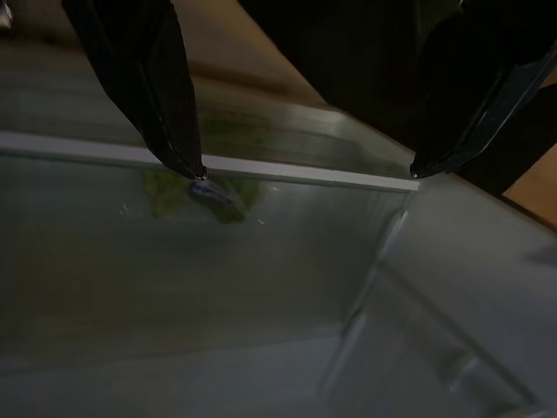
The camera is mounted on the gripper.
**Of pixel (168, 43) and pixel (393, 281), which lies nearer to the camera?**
pixel (168, 43)

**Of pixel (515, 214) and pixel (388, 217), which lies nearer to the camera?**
pixel (515, 214)

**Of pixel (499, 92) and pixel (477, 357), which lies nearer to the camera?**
pixel (499, 92)

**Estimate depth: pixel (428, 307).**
39.7 centimetres

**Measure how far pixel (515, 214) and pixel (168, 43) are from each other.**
36.1 centimetres

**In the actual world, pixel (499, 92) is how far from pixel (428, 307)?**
37.4 centimetres

